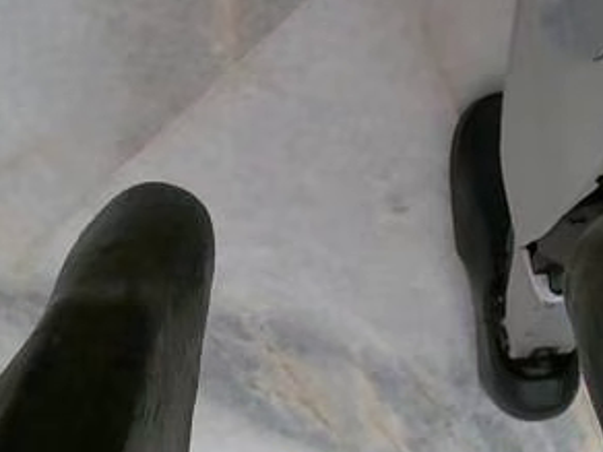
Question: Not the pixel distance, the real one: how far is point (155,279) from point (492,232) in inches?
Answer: They're about 16.9 inches apart.

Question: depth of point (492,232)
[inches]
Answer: 19.4 inches, roughly.

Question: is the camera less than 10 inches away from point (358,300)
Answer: no

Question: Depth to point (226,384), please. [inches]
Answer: 22.2 inches or so.

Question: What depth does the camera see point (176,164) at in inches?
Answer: That's 21.5 inches.

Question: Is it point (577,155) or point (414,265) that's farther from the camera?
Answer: Point (414,265) sits farther back.

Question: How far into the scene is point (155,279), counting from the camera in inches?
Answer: Maybe 3.2 inches.

